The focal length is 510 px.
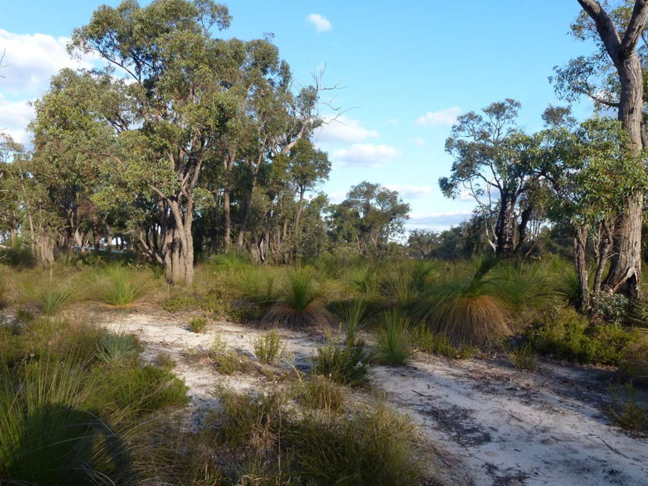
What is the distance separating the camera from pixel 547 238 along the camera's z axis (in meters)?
27.5

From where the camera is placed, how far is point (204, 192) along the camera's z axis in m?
14.5

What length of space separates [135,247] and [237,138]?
13202mm

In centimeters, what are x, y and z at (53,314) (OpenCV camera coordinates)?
(-435, 115, 828)

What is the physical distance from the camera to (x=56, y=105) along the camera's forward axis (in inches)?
503

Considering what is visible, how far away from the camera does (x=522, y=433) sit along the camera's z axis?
4.53m

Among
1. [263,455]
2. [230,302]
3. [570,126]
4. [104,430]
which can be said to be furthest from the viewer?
[570,126]

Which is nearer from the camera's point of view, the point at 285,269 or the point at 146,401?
the point at 146,401

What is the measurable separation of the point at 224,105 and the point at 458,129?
16.3m

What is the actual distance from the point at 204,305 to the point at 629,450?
812 cm

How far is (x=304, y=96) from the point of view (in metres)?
22.7

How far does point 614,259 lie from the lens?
797cm

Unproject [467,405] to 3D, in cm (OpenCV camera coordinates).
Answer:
(149, 169, 527)

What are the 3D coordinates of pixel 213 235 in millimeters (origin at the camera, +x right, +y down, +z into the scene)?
(-5283, -367, 24381)

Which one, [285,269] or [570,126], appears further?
[570,126]

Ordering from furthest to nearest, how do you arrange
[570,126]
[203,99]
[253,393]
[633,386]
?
[570,126] → [203,99] → [633,386] → [253,393]

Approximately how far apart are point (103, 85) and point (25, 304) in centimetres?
731

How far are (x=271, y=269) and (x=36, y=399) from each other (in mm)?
9891

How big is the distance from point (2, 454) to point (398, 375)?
4.34 meters

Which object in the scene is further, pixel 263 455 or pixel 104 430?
pixel 263 455

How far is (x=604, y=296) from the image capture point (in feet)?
24.7

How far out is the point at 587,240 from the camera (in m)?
8.64

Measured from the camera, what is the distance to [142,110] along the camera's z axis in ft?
46.9
